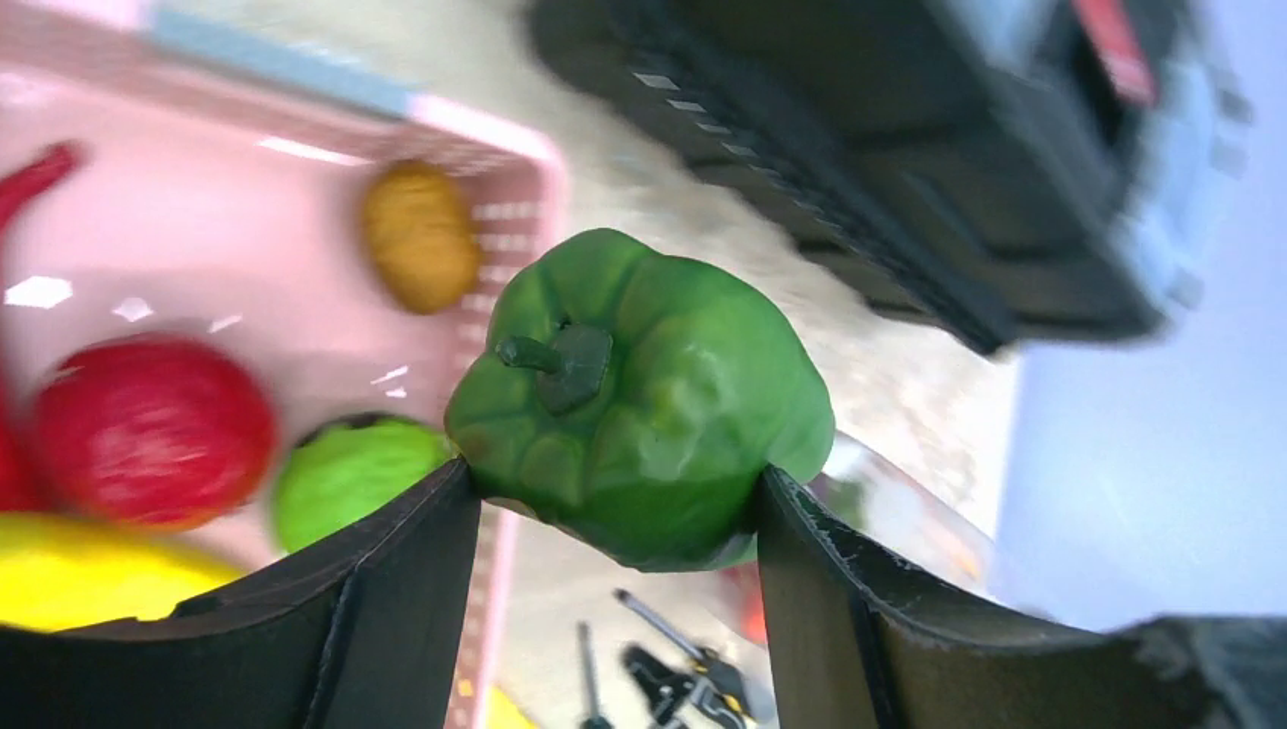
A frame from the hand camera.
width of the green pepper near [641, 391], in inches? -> 3.0 inches
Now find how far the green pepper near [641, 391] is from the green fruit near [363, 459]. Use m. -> 0.186 metres
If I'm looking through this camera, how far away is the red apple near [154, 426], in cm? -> 22.0 centimetres
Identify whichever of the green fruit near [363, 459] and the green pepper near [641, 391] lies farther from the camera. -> the green fruit
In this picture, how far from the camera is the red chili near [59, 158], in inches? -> 9.5 inches
